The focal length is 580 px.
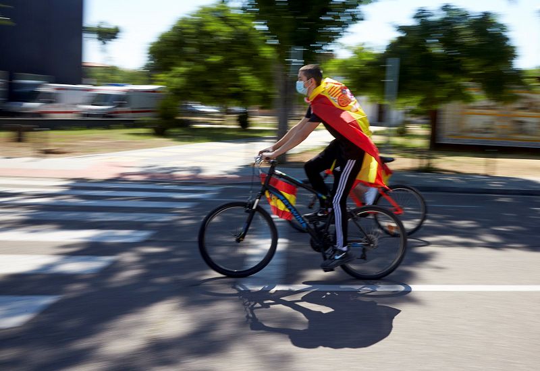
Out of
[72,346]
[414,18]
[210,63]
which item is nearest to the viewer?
[72,346]

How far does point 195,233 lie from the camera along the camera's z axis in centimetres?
726

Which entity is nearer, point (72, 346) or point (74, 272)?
point (72, 346)

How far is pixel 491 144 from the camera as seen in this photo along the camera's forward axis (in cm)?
2270

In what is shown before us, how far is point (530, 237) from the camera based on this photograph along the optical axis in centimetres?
759

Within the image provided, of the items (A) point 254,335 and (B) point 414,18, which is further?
(B) point 414,18

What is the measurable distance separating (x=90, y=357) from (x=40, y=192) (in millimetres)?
7551

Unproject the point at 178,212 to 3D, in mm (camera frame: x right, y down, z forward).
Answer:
(-1373, 400, 8711)

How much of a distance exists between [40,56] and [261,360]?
45809mm

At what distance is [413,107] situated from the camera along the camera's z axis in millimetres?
17203

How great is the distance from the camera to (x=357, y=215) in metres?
5.35

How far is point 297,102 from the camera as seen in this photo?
1662cm

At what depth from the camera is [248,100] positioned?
97.4 ft

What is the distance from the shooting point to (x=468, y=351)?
3701mm

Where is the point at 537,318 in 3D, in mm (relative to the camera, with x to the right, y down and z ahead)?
(2014, 998, 4367)

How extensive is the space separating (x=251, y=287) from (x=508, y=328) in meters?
2.07

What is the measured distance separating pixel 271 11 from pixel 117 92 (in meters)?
22.0

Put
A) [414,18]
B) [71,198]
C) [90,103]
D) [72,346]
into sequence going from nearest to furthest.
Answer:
1. [72,346]
2. [71,198]
3. [414,18]
4. [90,103]

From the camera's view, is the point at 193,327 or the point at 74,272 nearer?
the point at 193,327

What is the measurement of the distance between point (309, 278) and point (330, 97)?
1659 mm

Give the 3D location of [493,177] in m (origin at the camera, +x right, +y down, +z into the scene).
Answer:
(5.67, -0.20, 14.70)

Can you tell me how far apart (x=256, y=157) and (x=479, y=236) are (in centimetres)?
368

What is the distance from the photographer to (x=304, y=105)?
62.0 ft
